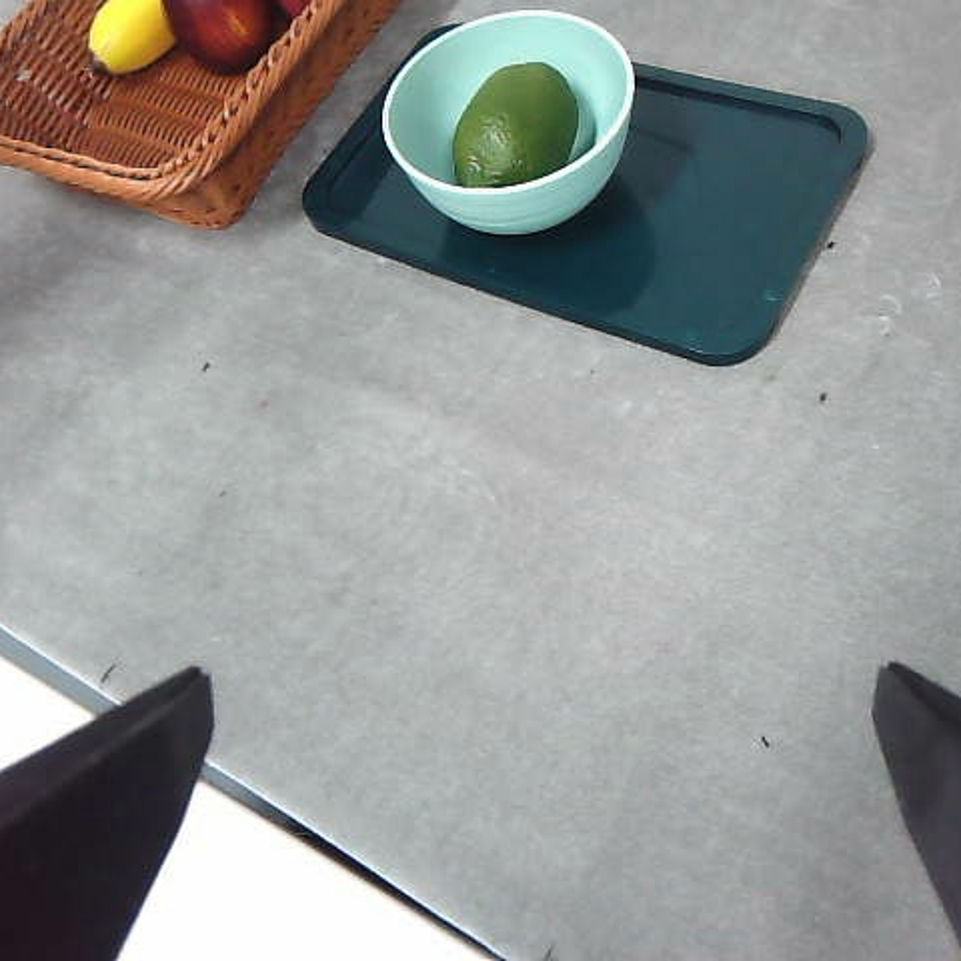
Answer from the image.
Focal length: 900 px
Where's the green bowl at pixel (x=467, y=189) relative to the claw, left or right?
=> Left
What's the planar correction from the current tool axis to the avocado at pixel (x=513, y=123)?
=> 14 mm to the left, 74 mm up
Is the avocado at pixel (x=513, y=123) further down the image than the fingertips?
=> No
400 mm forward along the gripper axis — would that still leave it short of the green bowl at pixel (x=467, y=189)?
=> No
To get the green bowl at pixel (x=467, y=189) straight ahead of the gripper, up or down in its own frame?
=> Up
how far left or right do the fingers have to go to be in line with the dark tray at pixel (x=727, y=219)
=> 91 mm to the right
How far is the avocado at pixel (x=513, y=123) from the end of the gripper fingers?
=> 355 mm
